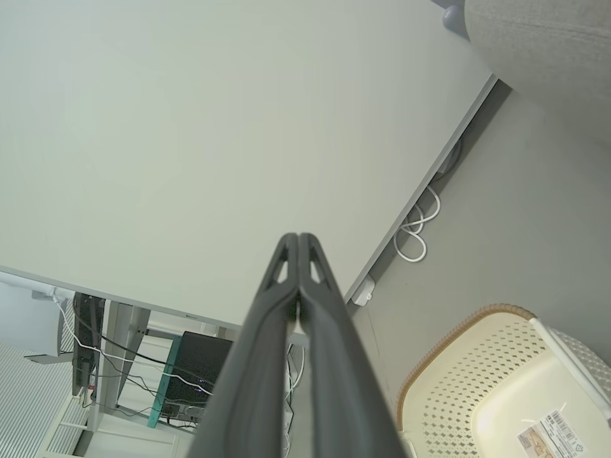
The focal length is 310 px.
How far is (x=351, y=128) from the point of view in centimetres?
68.8

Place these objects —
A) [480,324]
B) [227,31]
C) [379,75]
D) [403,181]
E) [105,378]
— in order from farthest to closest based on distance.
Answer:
[105,378], [403,181], [379,75], [227,31], [480,324]

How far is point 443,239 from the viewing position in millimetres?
759

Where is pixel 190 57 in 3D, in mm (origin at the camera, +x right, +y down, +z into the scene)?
(-221, -330, 586)

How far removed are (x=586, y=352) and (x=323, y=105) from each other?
59.1 cm

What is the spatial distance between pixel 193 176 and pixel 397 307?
0.622m

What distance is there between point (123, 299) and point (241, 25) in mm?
800

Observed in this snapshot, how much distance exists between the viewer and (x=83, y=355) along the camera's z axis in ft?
4.005

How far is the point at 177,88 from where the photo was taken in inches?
24.13

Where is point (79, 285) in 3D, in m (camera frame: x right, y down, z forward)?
(-0.658, 0.166, 0.883)

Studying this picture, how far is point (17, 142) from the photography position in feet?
2.084

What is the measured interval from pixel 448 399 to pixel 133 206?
775mm

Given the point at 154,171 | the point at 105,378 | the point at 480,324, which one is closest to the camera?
the point at 480,324

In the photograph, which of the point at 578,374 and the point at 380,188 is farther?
the point at 380,188

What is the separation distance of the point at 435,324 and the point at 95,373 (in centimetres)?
133.9

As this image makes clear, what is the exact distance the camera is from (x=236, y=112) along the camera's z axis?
647mm

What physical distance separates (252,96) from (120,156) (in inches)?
12.75

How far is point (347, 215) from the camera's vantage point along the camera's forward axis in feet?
2.656

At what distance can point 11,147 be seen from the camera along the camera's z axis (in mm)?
640

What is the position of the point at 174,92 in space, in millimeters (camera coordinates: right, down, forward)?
(-264, -275, 616)

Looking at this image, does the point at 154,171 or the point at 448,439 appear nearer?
the point at 448,439

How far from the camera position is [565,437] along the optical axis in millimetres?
402

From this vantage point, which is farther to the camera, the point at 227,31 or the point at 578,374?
the point at 227,31
